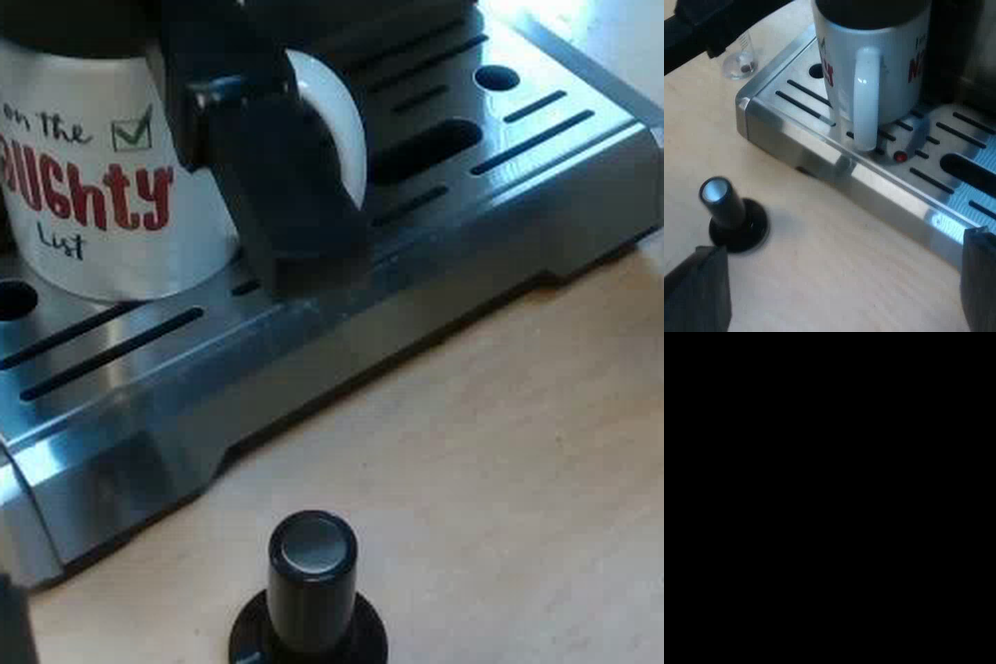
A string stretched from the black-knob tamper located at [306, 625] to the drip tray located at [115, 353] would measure 11 cm.
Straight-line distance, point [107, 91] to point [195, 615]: 17 cm.
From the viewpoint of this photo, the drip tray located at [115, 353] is 39 cm away.
